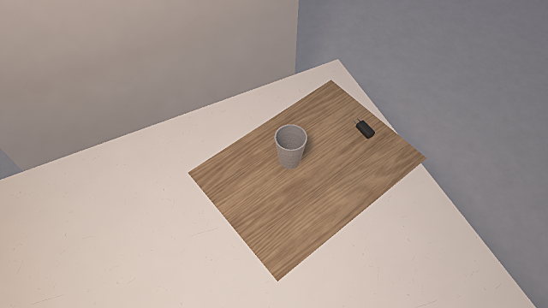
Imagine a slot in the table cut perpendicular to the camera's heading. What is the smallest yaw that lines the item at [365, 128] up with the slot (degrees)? 57 deg.
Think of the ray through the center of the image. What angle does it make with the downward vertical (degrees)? 33 deg.
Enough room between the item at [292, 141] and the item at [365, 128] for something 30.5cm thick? No.
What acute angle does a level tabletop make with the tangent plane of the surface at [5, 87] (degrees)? 90 deg.
